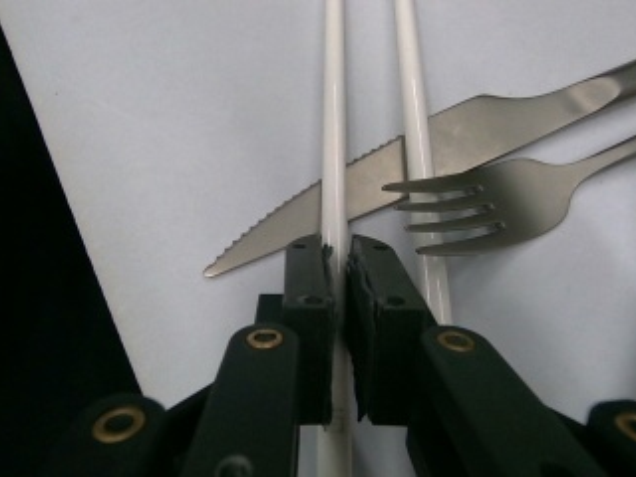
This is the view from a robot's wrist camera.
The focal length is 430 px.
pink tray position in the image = no pink tray in this image
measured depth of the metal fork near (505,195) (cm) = 12.0
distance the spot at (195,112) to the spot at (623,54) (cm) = 13.5
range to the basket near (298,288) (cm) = no basket in this image
